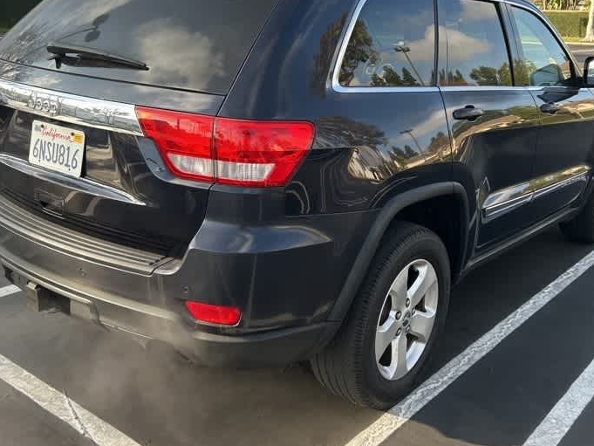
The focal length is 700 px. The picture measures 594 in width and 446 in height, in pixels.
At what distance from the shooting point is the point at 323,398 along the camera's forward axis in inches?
126

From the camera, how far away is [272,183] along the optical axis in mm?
2319

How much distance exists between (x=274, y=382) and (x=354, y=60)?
1549 mm

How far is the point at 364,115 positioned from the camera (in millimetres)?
2595

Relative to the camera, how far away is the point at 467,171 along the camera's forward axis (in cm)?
320

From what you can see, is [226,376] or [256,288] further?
[226,376]

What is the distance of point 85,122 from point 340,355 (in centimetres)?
132

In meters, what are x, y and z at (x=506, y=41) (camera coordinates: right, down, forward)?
(1.14, -0.99, 3.74)

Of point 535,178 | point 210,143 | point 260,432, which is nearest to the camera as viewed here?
point 210,143

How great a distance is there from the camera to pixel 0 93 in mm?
2952

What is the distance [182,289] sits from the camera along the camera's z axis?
7.81ft

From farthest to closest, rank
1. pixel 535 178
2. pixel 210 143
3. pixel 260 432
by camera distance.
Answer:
pixel 535 178, pixel 260 432, pixel 210 143

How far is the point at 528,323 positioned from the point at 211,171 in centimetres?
244

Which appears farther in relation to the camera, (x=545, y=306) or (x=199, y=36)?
(x=545, y=306)

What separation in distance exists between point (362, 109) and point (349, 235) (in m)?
0.47

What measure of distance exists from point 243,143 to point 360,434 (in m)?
1.40

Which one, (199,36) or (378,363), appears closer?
(199,36)

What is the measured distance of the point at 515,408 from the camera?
10.3 ft

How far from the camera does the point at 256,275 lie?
2.33m

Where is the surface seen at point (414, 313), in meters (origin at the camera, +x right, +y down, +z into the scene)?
(0.53, 0.41, 3.13)

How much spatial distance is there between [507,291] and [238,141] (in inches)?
109

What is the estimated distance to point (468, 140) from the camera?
3184 mm

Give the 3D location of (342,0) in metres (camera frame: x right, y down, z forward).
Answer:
(0.17, -0.85, 2.63)
